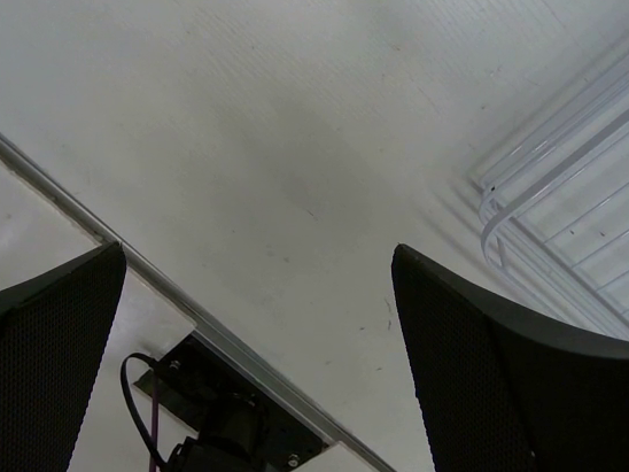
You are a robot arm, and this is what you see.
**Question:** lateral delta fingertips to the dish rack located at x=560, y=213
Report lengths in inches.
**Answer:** right 9.0 in

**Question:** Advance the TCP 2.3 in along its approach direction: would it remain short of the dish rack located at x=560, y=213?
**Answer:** yes

